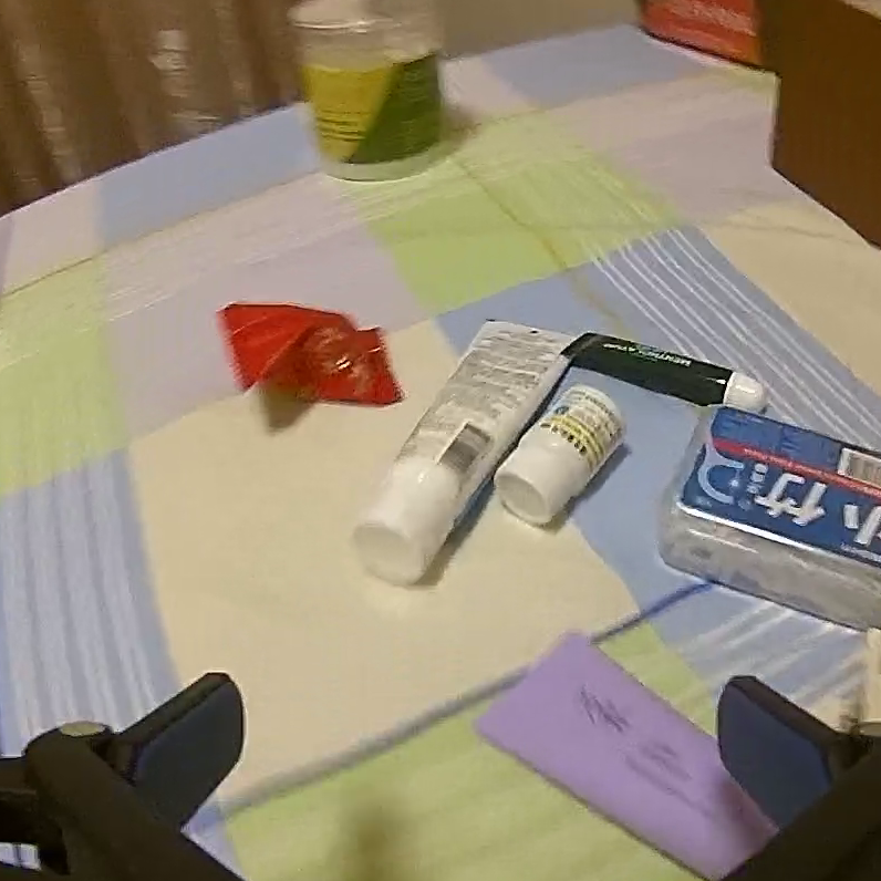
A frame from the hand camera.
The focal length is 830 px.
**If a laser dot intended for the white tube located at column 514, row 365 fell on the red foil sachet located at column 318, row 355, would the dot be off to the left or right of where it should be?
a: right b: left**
b

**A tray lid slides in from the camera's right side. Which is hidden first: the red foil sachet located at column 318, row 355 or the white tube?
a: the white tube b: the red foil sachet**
a

